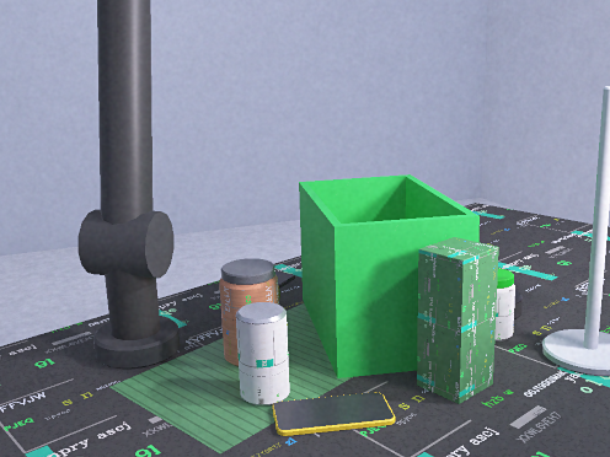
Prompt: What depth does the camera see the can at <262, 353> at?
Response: Approx. 87.0cm

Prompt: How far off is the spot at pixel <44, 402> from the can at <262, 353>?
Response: Approx. 31.1cm

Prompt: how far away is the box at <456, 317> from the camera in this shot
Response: Approx. 86.1cm

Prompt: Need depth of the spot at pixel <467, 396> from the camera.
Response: Approx. 89.9cm

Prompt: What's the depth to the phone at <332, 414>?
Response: Approx. 85.6cm

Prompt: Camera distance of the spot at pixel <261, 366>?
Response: Approx. 87.5cm

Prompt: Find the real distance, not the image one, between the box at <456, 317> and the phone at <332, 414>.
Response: Approx. 19.6cm

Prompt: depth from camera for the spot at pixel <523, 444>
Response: Approx. 80.2cm

